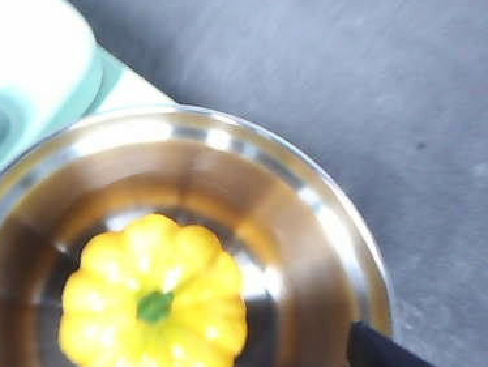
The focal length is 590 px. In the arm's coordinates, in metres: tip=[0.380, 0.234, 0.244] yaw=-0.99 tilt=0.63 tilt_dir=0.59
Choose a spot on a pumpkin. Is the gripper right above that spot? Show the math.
Pumpkin: at (154, 312)
Spot straight below the gripper: (167, 351)
Offset right in the image ≈ -0.005 m
Offset up in the image ≈ 0.014 m
Image right, in the arm's axes = (cos(yaw), sin(yaw)) = (cos(-0.99), sin(-0.99)) = (0.549, -0.836)
Image up, in the arm's axes = (-sin(yaw), cos(yaw)) = (0.836, 0.549)
Move = offset right × image right + offset up × image up = -0.005 × (0.549, -0.836) + 0.014 × (0.836, 0.549) = (0.009, 0.012) m
New position = tip + move = (0.380, 0.234) + (0.009, 0.012) = (0.389, 0.246) m
Distance to move = √(0.009² + 0.012²) = 0.015 m
Lined up (within 0.02 m)? 0.015 < 0.02, so yes
